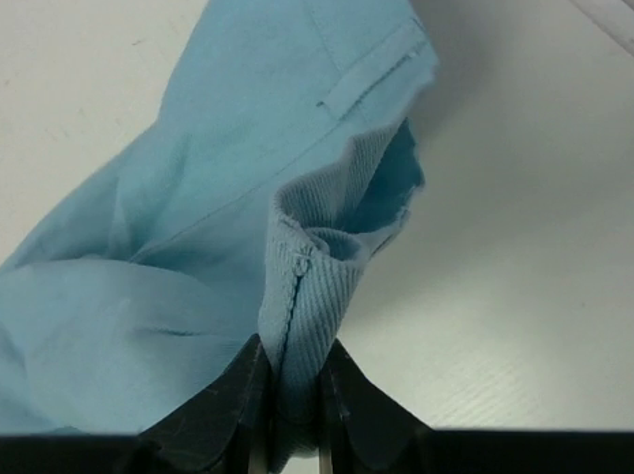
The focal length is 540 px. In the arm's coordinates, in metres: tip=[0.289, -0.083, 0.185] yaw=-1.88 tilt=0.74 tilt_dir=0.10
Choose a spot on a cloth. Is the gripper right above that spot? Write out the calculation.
Cloth: at (205, 262)
Where the gripper would land: (406, 251)
Offset right in the image ≈ -0.111 m
Offset up in the image ≈ -0.005 m
Image right, in the arm's axes = (cos(yaw), sin(yaw)) = (cos(-1.88), sin(-1.88)) = (-0.304, -0.953)
Image up, in the arm's axes = (-sin(yaw), cos(yaw)) = (0.953, -0.304)
Move = offset right × image right + offset up × image up = -0.111 × (-0.304, -0.953) + (-0.005) × (0.953, -0.304) = (0.029, 0.107) m
New position = tip + move = (0.289, -0.083) + (0.029, 0.107) = (0.318, 0.024) m
Distance to move = √(0.029² + 0.107²) = 0.111 m
Lined up (within 0.02 m)? 0.111 ≥ 0.02, so no
